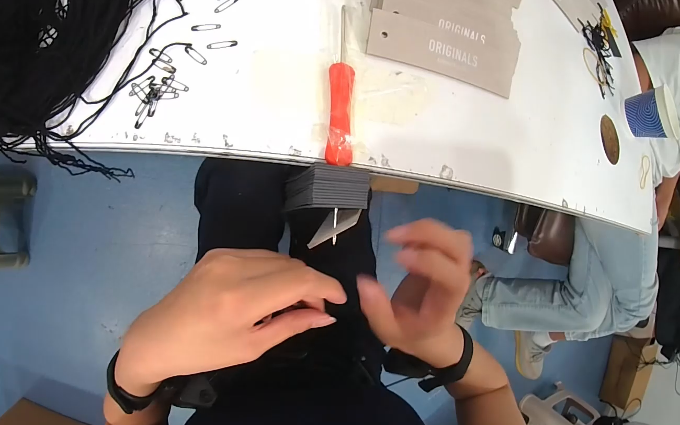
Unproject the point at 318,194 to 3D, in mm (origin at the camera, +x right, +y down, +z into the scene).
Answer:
(-12, -10, 175)

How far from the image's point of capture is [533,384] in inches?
54.47

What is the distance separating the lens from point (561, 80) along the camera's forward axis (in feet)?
0.83

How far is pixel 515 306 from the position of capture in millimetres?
880

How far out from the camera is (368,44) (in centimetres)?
19.0

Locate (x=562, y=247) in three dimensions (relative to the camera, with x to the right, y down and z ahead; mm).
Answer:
(591, 79, 696)

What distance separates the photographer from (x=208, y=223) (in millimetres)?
475

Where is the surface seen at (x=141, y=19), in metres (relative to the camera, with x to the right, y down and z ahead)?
(-0.124, -0.131, 0.153)

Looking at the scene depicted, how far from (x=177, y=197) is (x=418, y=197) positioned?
0.71m

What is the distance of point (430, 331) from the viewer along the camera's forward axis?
197 millimetres

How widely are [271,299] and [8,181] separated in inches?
36.70

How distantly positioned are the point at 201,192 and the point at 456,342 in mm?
419

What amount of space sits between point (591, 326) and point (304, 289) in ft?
3.08

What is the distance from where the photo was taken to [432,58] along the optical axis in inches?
7.94

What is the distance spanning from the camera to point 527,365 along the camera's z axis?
962 millimetres

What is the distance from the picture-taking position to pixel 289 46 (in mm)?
181

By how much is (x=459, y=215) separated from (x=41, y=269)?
54.06 inches
